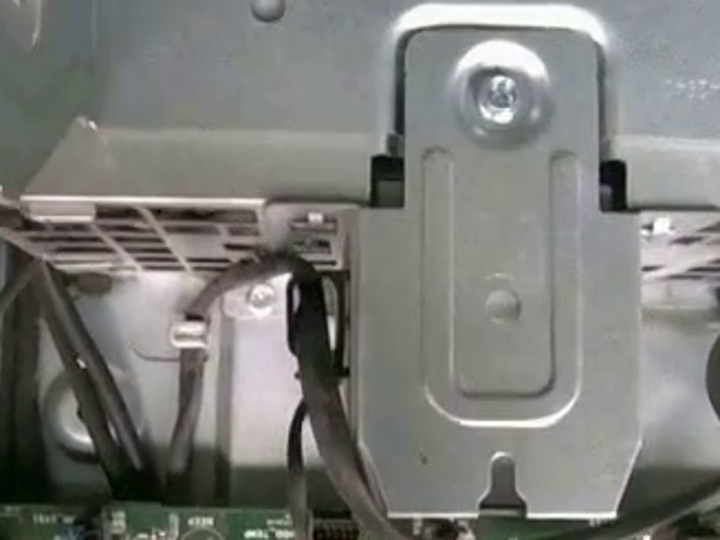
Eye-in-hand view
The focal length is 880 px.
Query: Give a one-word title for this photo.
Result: Hardware
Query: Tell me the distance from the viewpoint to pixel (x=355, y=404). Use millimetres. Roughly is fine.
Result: 148
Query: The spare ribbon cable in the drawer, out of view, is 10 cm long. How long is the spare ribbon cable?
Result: The spare ribbon cable is 10 cm long.
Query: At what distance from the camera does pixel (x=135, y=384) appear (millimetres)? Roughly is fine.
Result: 240
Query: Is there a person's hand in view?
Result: No, there isn't.
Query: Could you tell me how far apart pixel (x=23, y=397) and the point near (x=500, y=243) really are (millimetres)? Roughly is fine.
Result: 148
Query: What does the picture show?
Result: It shows the inside of a metal chassis with a screwed-down grey bracket, dark cables and a green circuit board along the bottom edge.
